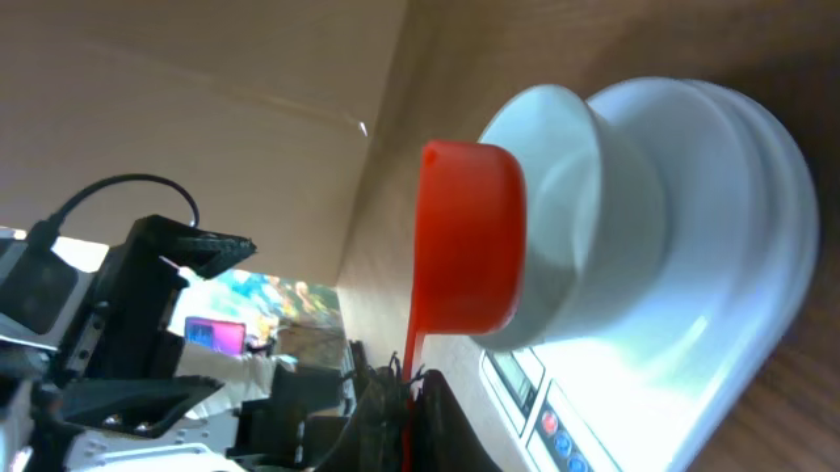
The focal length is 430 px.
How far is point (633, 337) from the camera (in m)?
0.17
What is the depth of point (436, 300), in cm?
9.9
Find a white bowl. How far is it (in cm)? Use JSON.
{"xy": [596, 201], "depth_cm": 13.9}
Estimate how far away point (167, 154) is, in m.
0.90
